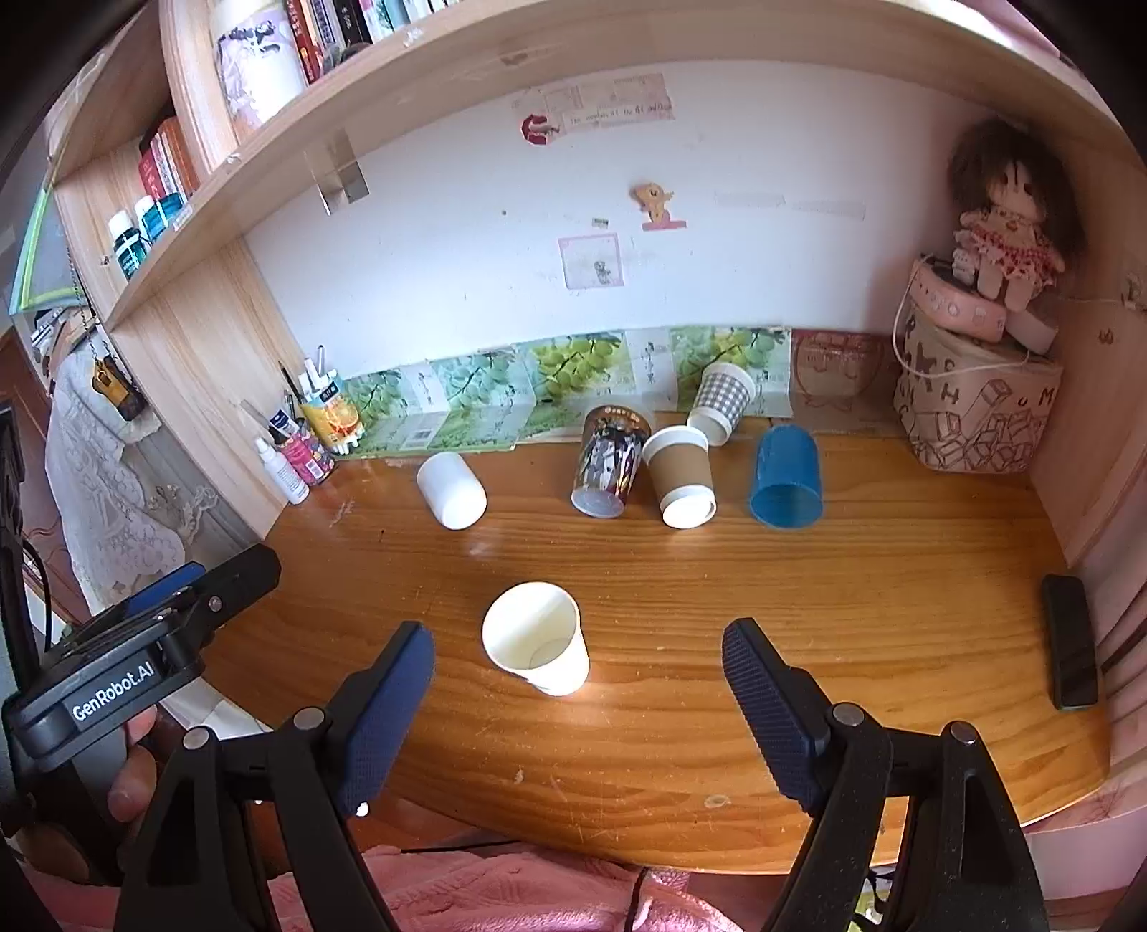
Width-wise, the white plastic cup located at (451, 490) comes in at 6 centimeters.
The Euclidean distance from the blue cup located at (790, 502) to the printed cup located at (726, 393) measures 15 centimeters.
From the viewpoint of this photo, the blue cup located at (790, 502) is 41 centimeters away.
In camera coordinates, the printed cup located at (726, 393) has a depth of 47 centimeters.
